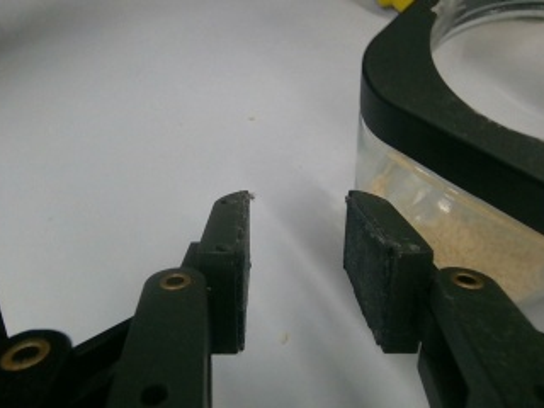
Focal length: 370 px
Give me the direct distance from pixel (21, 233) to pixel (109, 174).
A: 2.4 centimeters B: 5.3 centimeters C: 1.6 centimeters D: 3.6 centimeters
B
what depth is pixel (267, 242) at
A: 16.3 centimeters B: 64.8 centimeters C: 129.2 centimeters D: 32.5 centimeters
A
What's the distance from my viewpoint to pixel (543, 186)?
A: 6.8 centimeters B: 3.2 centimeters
A
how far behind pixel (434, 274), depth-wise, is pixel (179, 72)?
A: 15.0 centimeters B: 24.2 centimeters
A
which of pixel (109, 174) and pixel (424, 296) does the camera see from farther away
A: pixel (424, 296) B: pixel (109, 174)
B
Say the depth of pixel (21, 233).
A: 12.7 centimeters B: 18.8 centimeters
B
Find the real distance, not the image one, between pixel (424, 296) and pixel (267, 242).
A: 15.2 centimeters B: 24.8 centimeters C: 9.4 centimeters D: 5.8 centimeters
C
